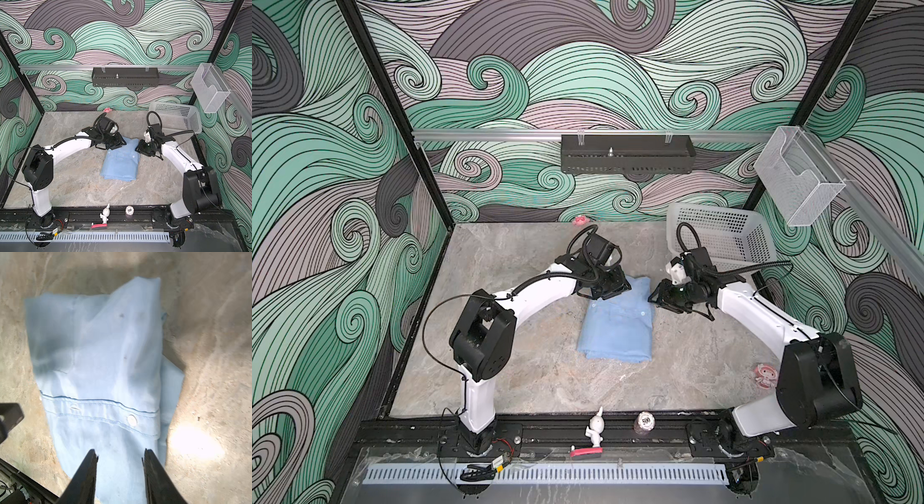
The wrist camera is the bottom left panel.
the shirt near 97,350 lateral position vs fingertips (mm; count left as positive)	19
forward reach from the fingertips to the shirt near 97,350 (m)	0.077
